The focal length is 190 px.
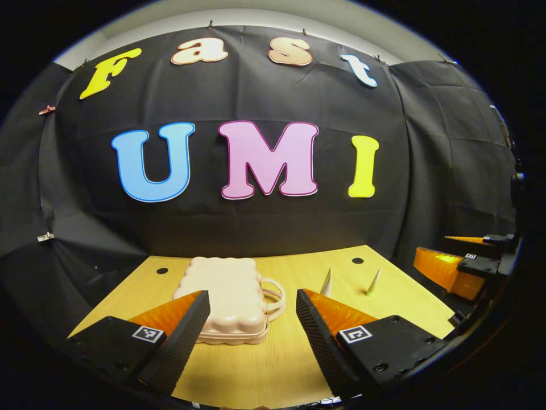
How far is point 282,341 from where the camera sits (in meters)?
0.315

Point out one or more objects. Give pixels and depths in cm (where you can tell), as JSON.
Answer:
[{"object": "wooden table", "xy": [260, 364]}, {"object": "small pale pink suitcase", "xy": [228, 300], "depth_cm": 31.8}]

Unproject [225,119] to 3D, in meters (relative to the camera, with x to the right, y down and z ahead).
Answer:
(-0.153, -0.327, 0.541)

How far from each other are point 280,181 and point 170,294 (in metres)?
0.583

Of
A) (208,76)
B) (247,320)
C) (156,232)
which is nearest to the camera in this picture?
(247,320)

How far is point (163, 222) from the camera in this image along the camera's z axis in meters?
0.620

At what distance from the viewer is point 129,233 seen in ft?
2.004

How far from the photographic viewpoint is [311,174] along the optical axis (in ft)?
2.135

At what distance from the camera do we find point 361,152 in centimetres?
66.8

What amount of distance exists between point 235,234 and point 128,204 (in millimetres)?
460

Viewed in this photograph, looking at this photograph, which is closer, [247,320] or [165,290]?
[247,320]

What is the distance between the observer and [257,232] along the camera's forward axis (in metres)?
0.703

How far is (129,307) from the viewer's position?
13.63 inches

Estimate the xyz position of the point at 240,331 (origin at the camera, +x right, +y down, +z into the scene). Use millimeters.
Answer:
(-56, 271, 267)

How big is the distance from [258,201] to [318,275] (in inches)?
15.06

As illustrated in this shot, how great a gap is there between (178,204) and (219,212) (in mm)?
155

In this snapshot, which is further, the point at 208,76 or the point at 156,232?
the point at 156,232

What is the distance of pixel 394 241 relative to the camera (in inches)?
33.86
